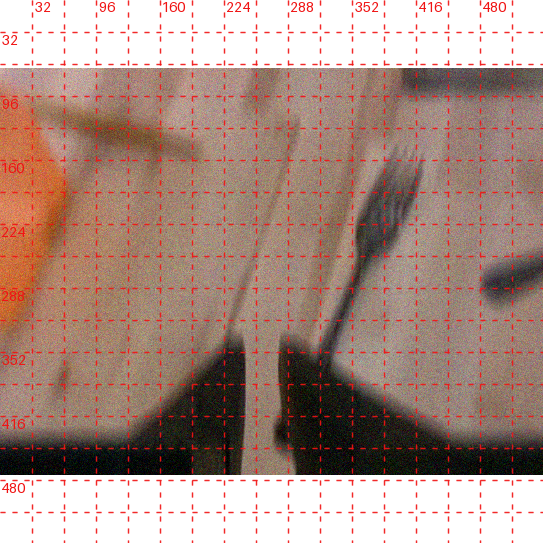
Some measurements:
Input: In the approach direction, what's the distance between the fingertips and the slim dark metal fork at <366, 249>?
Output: 12.4 cm
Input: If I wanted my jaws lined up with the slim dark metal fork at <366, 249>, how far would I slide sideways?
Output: right by 7.1 cm
